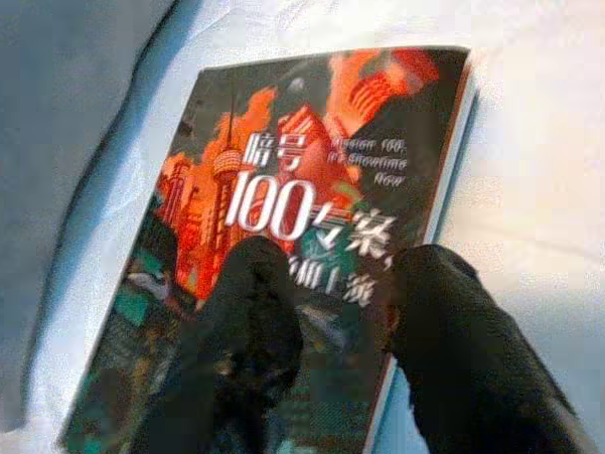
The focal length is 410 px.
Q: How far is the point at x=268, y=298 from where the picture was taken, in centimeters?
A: 8 cm
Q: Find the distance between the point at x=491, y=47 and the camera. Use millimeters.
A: 162 mm
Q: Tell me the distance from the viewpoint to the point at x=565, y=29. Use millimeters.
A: 151 mm
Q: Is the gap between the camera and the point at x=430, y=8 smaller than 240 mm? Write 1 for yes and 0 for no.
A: 1
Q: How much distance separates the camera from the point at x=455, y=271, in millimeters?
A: 84 mm
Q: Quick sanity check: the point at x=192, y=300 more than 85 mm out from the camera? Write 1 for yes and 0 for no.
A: 1
